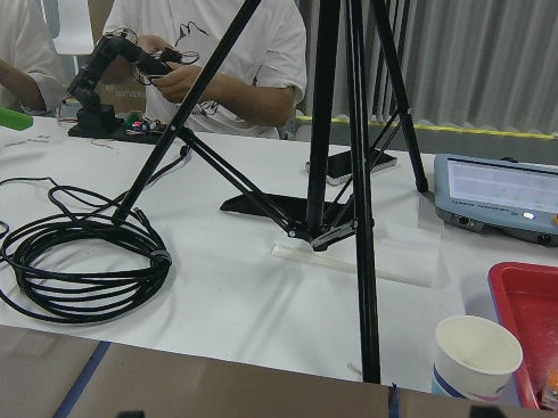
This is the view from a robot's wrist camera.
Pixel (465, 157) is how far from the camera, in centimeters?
I'd say 93.2 cm.
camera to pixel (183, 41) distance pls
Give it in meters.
1.377 m.
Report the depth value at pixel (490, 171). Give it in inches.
34.8 in, roughly.
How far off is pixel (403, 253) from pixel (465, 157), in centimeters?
Best guess: 30.3 cm.
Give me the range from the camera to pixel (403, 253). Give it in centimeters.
71.7 cm from the camera.
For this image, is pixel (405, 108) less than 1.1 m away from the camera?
Yes.
